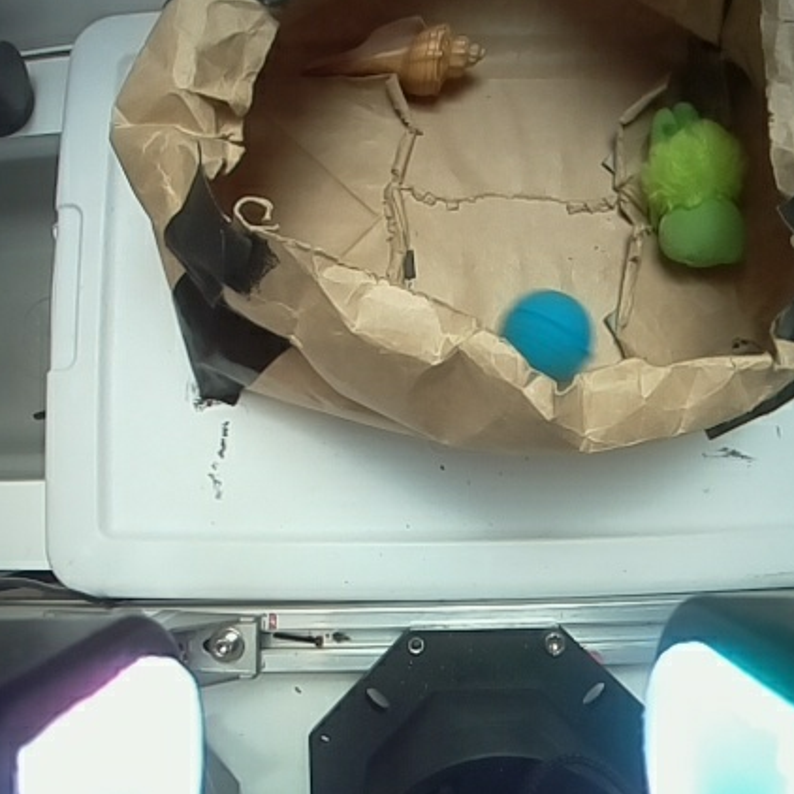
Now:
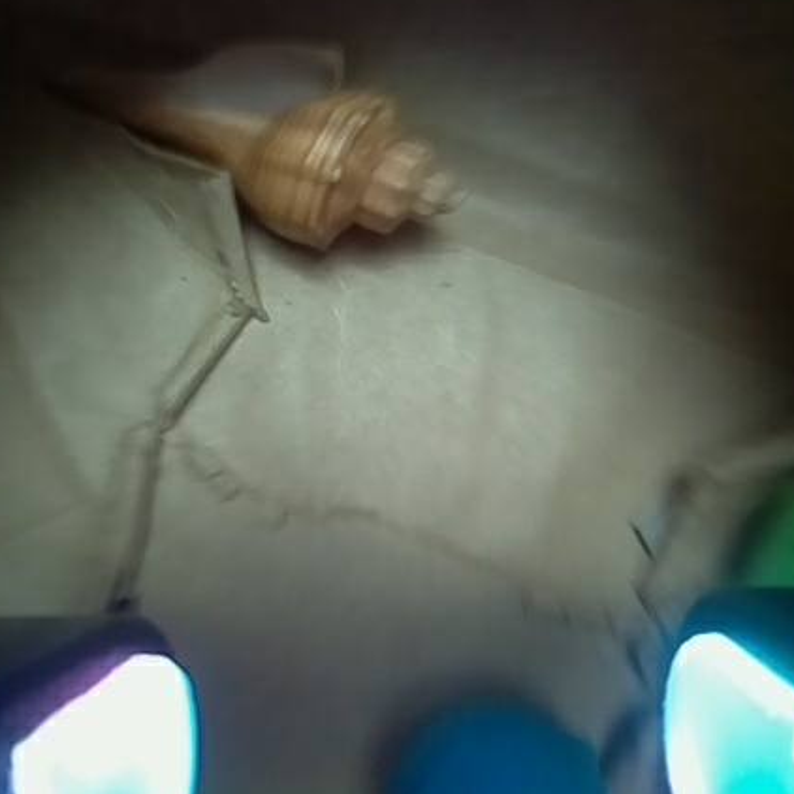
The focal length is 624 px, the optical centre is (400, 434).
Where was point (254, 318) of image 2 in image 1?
[417, 134]
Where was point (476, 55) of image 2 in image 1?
[469, 1]
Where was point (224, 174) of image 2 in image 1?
[394, 74]
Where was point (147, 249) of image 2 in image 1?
[366, 121]
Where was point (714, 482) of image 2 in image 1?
[623, 124]
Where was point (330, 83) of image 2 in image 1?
[421, 28]
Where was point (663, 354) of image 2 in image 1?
[588, 92]
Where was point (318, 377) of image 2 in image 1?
[451, 147]
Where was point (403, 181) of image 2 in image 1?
[462, 50]
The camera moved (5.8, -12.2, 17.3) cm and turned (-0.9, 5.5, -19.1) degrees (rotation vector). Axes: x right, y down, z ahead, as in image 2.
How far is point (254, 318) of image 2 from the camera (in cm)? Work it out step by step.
Same point in image 1: (417, 134)
Lens distortion: small
With the camera's turn undone = (417, 134) rotated by (0.9, -5.5, 19.1) degrees = (457, 136)
Parallax in x = 457 - 254 = 203 px
Pixels from centre = 457 - 400 = 57 px
Depth = (focal length · move right - pixels from centre · move ahead) / parallax = (624 · 5.8 - 57 · 17.3) / 203 = (3619.2 - 986.1) / 203 = 2633.1 / 203 = 13.0 cm
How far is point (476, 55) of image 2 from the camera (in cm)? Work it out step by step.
Same point in image 1: (469, 1)
Lens distortion: too large to triangulate
Depth ≈ 11.7 cm
